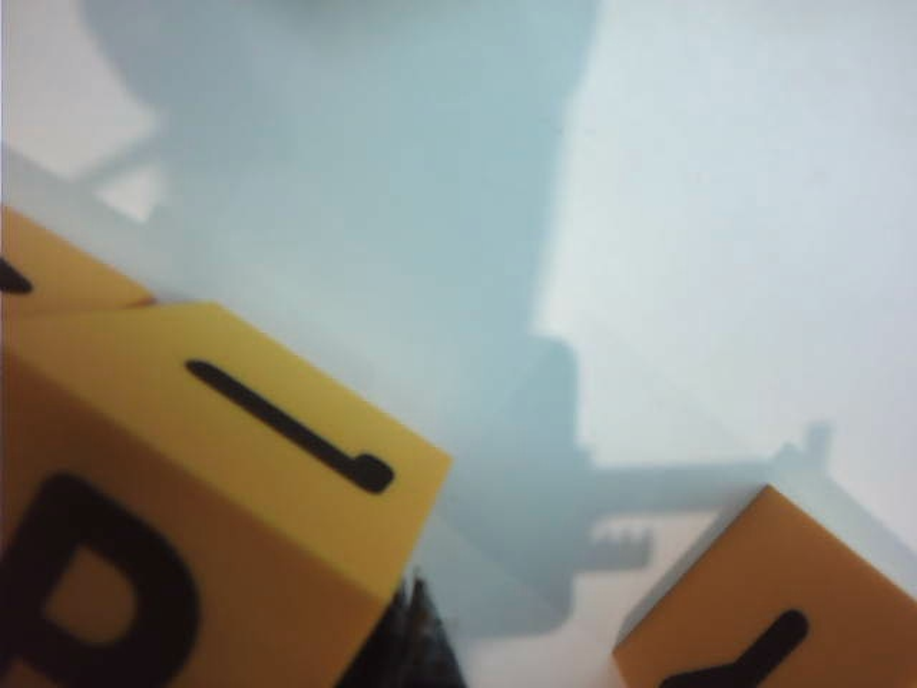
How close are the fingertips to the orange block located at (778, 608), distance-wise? 6.9 centimetres
